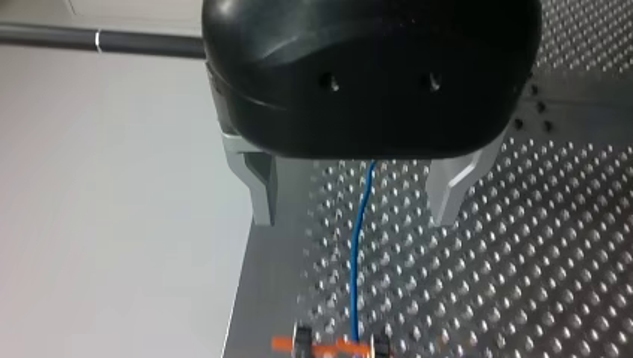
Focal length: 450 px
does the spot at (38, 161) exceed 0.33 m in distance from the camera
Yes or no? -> yes
